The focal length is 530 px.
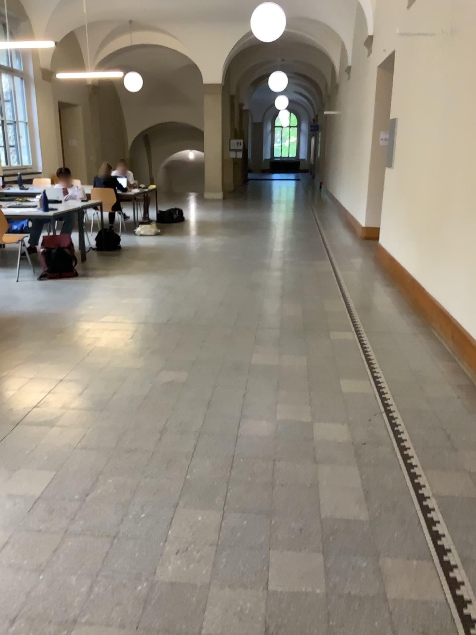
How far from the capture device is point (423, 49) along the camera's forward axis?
4.69 m

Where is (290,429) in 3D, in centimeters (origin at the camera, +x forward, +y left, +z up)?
(290, -29, -65)

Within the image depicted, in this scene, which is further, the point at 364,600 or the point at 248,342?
the point at 248,342

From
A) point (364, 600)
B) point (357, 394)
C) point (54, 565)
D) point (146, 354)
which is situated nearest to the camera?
point (364, 600)

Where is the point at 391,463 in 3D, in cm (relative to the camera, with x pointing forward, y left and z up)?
(257, -75, -75)

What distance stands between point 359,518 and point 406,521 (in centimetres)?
19

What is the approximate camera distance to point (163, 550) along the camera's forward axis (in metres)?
1.99

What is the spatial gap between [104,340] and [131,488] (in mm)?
2057

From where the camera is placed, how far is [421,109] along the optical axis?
16.0ft

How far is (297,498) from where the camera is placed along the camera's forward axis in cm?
231

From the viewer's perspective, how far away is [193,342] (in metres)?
4.23

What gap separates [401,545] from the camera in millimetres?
2029

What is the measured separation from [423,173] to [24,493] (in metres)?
4.25

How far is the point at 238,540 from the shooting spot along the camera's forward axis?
6.70 feet

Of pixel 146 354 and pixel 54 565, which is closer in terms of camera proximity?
pixel 54 565

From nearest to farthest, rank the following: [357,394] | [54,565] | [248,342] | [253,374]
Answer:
[54,565]
[357,394]
[253,374]
[248,342]

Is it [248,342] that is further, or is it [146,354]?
[248,342]

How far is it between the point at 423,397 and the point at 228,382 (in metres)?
1.24

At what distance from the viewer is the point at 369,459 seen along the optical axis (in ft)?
8.57

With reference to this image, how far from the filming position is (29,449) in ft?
8.74

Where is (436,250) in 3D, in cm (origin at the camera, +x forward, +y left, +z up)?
(463, -175, 53)

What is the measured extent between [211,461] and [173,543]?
591mm

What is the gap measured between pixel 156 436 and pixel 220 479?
20.6 inches
